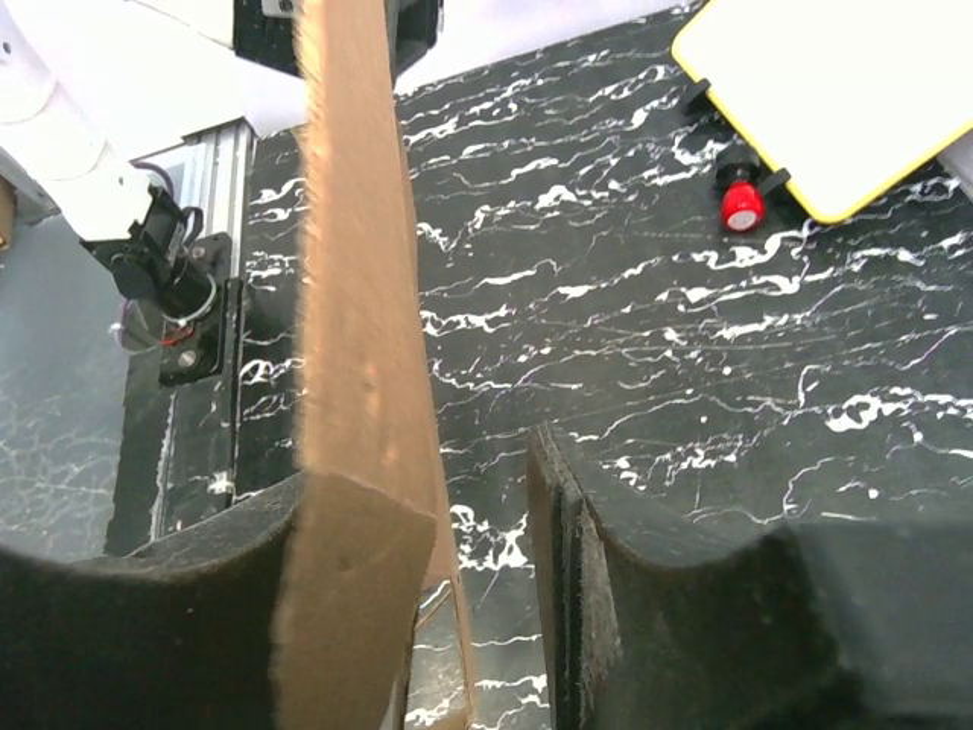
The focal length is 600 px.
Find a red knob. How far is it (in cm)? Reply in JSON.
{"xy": [741, 203], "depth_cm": 53.3}
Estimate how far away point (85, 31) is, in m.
0.692
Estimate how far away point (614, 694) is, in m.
0.073
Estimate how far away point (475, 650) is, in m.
0.432
